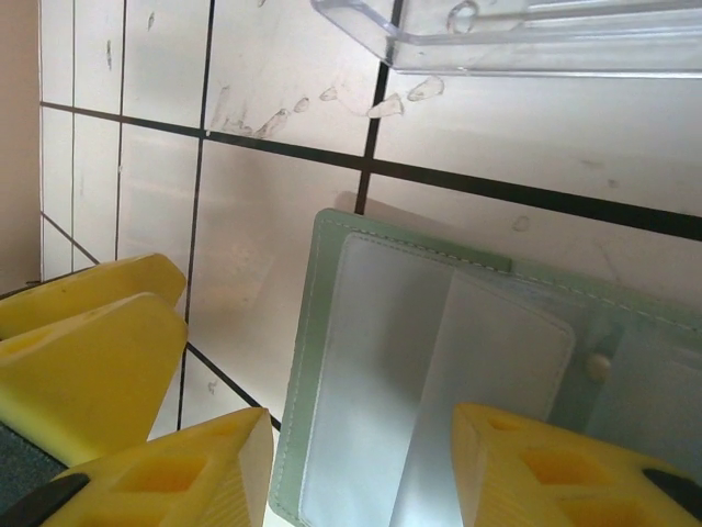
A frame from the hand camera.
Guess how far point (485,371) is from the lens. 9.8 cm
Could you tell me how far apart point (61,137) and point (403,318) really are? 36.0 cm
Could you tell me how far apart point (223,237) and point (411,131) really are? 10.1 cm
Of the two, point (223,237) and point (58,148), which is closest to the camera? Point (223,237)
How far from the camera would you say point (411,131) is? 11.3 cm
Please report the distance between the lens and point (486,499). 6.9 cm
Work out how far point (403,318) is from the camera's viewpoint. 11.5 cm
